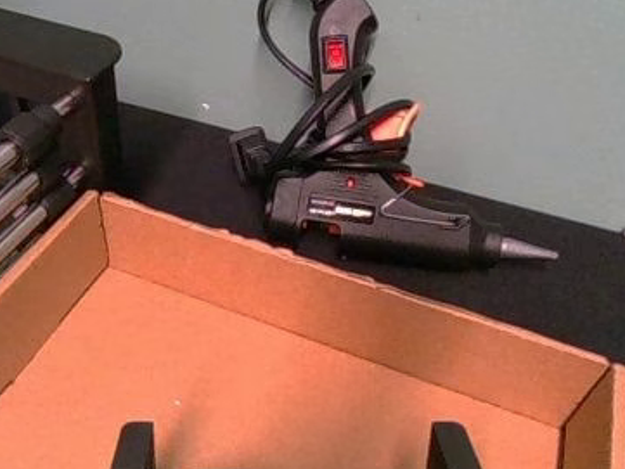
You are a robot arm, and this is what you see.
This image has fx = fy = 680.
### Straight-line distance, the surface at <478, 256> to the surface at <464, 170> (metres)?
The segment joining the surface at <478, 256> and the surface at <464, 170> has a length of 0.06 m.

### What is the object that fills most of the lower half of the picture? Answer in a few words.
An open cardboard box

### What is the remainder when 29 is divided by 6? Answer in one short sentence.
The remainder is 5.

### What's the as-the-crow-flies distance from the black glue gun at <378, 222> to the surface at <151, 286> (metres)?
From the black glue gun at <378, 222> to the surface at <151, 286> it is 0.10 m.

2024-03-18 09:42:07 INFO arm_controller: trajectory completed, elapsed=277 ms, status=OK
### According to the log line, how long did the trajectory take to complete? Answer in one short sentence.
The trajectory took 277 ms to complete.

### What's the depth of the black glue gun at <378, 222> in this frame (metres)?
In this image, the depth of the black glue gun at <378, 222> is roughly 0.29 m.

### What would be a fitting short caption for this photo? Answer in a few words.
Glue gun behind a cardboard box

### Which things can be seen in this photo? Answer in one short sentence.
The photo shows a black glue gun with a wrapped cord, an open cardboard box, some metal rods at the left, and two dark gripper tips.

